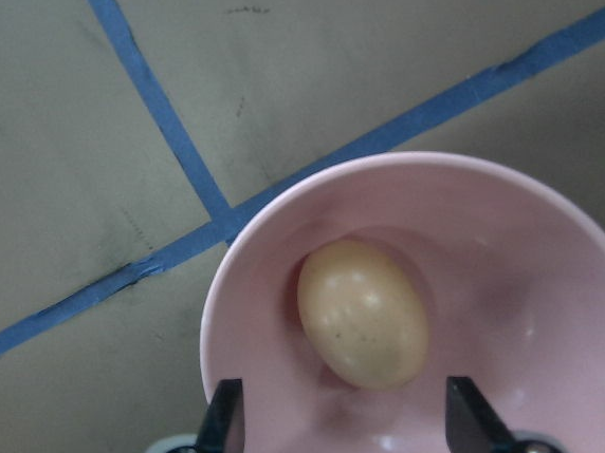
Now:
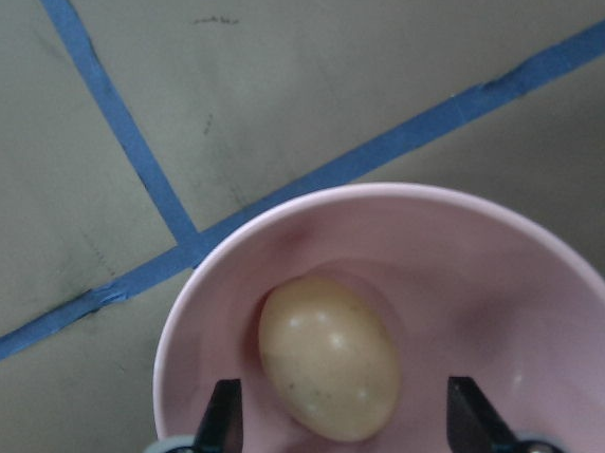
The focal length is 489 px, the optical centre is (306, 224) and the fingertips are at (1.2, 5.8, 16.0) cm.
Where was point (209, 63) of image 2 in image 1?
[242, 50]
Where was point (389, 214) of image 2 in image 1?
[413, 183]
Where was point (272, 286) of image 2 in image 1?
[306, 253]
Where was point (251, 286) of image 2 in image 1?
[286, 252]
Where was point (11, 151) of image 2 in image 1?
[55, 135]
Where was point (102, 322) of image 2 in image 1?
[140, 293]
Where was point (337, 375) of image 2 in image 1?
[371, 329]
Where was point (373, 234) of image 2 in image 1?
[398, 204]
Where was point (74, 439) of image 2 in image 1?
[114, 404]
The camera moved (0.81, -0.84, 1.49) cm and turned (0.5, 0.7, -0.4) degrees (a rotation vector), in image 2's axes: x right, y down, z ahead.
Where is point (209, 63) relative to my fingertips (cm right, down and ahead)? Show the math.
Same point in image 1: (242, 50)
Lens distortion: small
With the camera's turn undone = (242, 50) rotated by (-0.5, -0.7, 0.4) degrees = (237, 54)
Disparity in x = 237 - 209 = 28 px
Pixels from centre = 237 - 306 = -69 px
Depth = (focal length × move right - pixels from centre × move ahead) / disparity = (489 × 0.81 - (-69) × 1.49) / 28 = (396.09 - (-102.81)) / 28 = 498.9 / 28 = 17.8 cm
Right of the camera = (x - centre x) × depth / focal length = (209 - 306) × 17.8 / 489 = -3.5 cm
Down from the camera = (y - centre y) × depth / focal length = (63 - 224) × 17.8 / 489 = -5.9 cm
Offset = (right, down, depth) - fingertips = (-3.5, -5.9, 17.8) - (1.2, 5.8, 16.0) = (-4.7, -11.7, 1.8) cm
Would the fingertips close on that exact spot? no
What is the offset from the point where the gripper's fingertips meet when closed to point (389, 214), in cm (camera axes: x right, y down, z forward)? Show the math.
Same point in image 1: (413, 183)
Lens distortion: small
With the camera's turn undone = (413, 183) rotated by (-0.5, -0.7, 0.4) degrees = (407, 188)
Disparity in y = 188 - 214 = -26 px
Pixels from centre = 188 - 224 = -36 px
Depth = (focal length × move down - pixels from centre × move ahead) / disparity = (489 × (-0.84) - (-36) × 1.49) / (-26) = (-410.76 - (-53.64)) / (-26) = -357.12 / (-26) = 13.7 cm
Right of the camera = (x - centre x) × depth / focal length = (389 - 306) × 13.7 / 489 = 2.3 cm
Down from the camera = (y - centre y) × depth / focal length = (214 - 224) × 13.7 / 489 = -0.3 cm
Offset = (right, down, depth) - fingertips = (2.3, -0.3, 13.7) - (1.2, 5.8, 16.0) = (1.1, -6.1, -2.3) cm
Would the fingertips close on that exact spot? no
